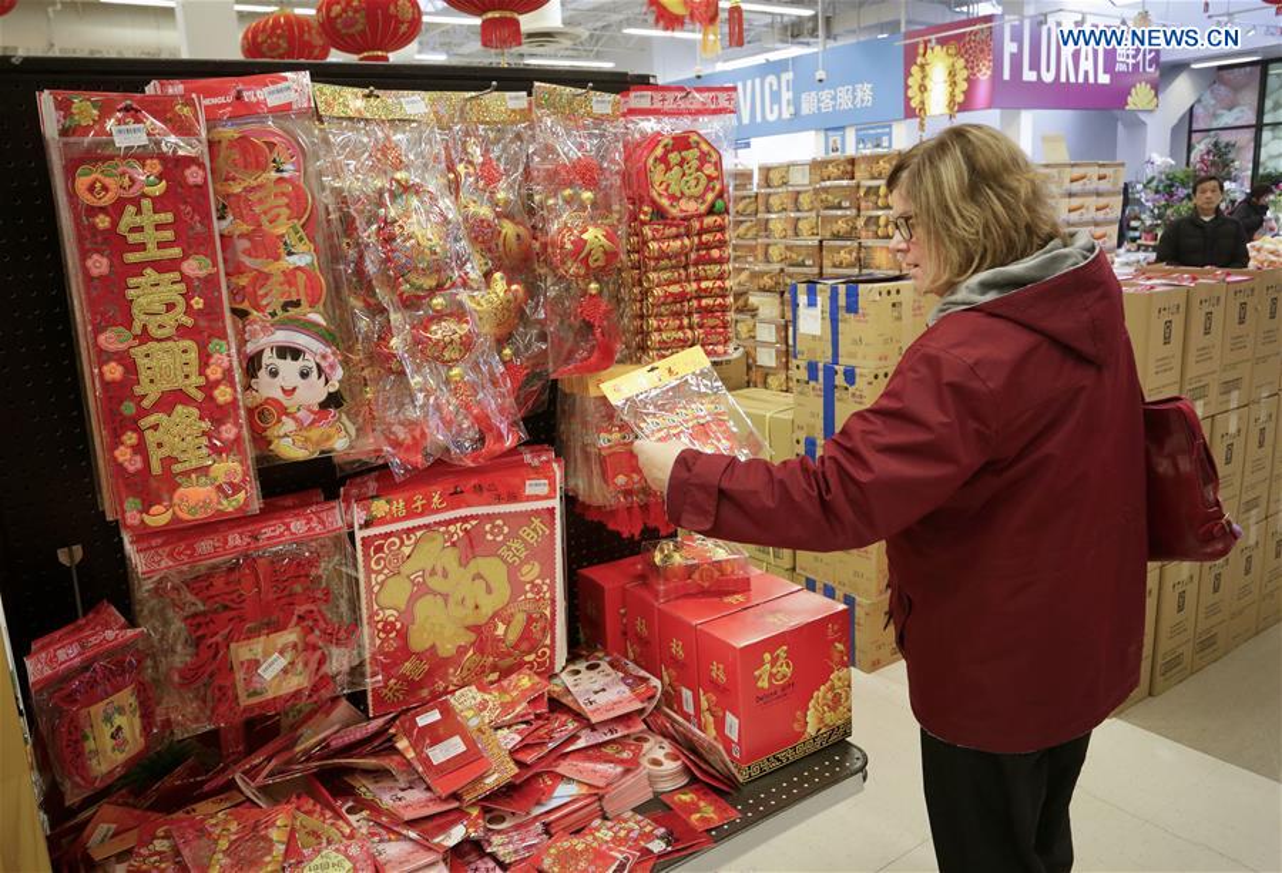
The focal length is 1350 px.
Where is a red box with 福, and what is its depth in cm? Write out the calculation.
Pixel: (775, 681)
Opposite edges: (739, 778), (809, 593)
Size in the image = √((809 − 739)² + (778 − 593)²) = 198 px
Physical size ≈ 36.0 cm
Depth = focal length × physical size ÷ size in the image = 1350 × 36.0 ÷ 198 = 245.5 cm
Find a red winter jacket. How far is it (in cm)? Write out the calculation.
Pixel: (980, 513)
Opposite edges: (963, 312), (1006, 748)
Size in the image = √((1006 − 963)² + (748 − 312)²) = 438 px
Physical size ≈ 73.2 cm
Depth = focal length × physical size ÷ size in the image = 1350 × 73.2 ÷ 438 = 225.6 cm
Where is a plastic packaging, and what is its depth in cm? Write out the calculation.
Pixel: (151, 305)
Opposite edges: (113, 96), (185, 523)
Size in the image = √((185 − 113)² + (523 − 96)²) = 433 px
Physical size ≈ 65.5 cm
Depth = focal length × physical size ÷ size in the image = 1350 × 65.5 ÷ 433 = 204.2 cm
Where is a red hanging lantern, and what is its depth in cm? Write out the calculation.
Pixel: (285, 39)
Opposite edges: (241, 36), (328, 40)
Size in the image = √((328 − 241)² + (40 − 36)²) = 87 px
Physical size ≈ 29.3 cm
Depth = focal length × physical size ÷ size in the image = 1350 × 29.3 ÷ 87 = 454.7 cm
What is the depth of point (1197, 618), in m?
4.750
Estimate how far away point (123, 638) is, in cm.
218.3
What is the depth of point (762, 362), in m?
6.645
